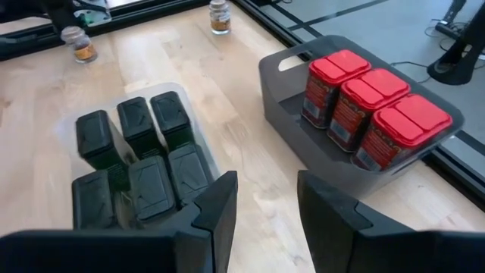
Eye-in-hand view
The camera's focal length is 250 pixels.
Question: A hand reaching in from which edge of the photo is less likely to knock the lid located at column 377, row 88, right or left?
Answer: Left.

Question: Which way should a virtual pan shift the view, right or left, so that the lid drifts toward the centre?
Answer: Right.

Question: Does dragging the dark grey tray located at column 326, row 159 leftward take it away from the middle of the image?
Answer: No.

